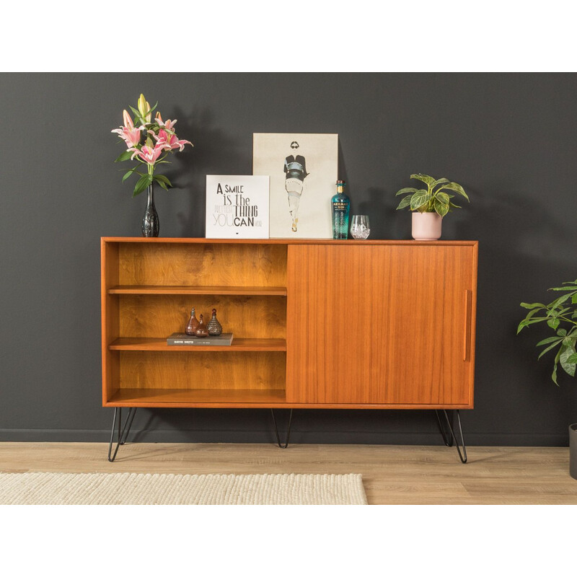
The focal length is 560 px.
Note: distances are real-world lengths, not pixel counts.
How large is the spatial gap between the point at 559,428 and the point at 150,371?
8.30 feet

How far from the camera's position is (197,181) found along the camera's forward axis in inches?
134

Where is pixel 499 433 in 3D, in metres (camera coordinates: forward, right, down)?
(3.47, 1.30, 0.89)

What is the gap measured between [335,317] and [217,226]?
2.89ft

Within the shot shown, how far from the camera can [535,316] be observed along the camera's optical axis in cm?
344

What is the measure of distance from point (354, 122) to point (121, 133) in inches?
53.5

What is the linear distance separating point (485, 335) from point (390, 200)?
3.28 ft

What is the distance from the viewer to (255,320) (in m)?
3.45

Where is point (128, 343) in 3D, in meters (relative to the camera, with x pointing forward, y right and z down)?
(3.26, -0.93, 0.32)

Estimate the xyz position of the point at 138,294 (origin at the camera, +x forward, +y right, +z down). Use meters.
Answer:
(3.43, -0.91, 0.04)

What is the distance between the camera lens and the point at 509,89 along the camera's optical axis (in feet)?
11.0

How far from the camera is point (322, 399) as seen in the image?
3131 mm

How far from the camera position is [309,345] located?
10.2ft

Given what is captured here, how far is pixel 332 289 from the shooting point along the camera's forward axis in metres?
3.08

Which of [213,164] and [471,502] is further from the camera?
[213,164]

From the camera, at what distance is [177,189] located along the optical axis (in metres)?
3.40

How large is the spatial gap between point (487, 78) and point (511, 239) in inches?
37.9

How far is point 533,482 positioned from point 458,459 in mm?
427

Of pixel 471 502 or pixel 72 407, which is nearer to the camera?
pixel 471 502

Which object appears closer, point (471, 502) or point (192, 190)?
point (471, 502)

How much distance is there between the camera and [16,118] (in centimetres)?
338
